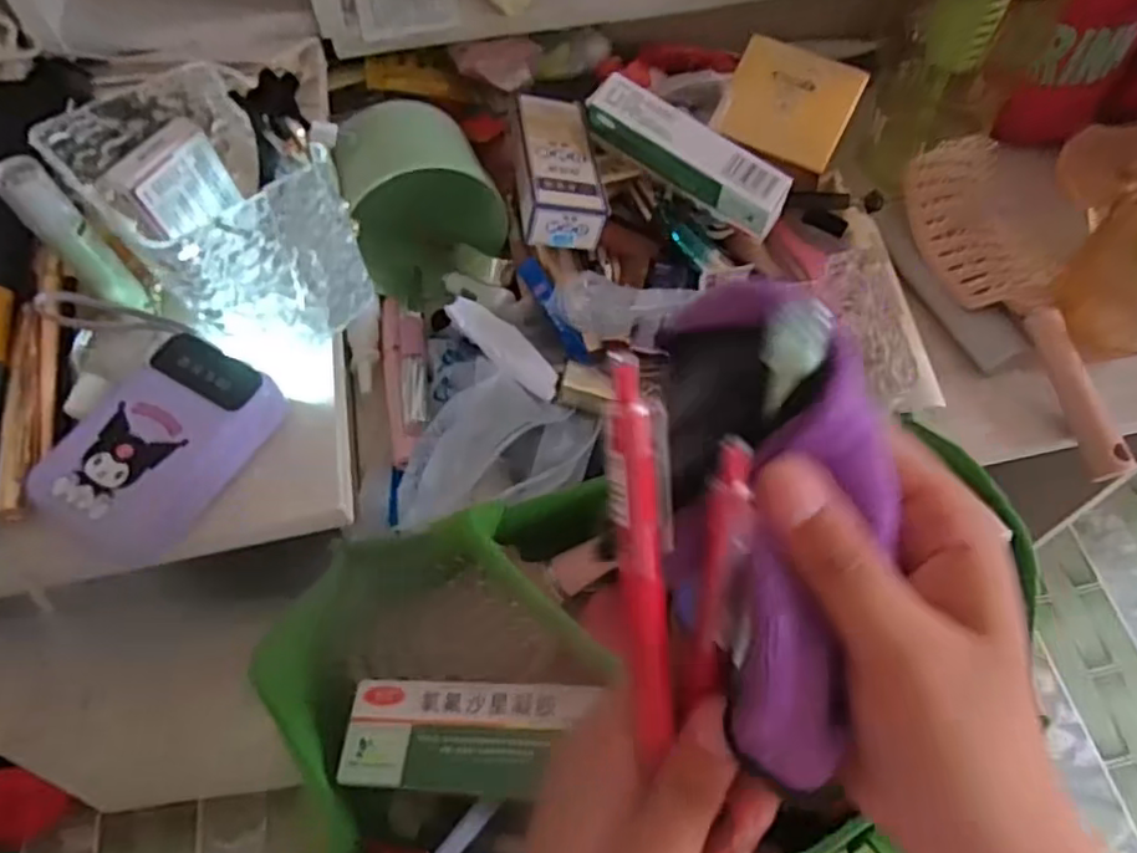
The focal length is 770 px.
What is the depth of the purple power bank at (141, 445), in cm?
34.3
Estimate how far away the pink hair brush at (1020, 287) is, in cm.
49.4
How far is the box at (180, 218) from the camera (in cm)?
36.0
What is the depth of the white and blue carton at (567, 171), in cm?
48.6
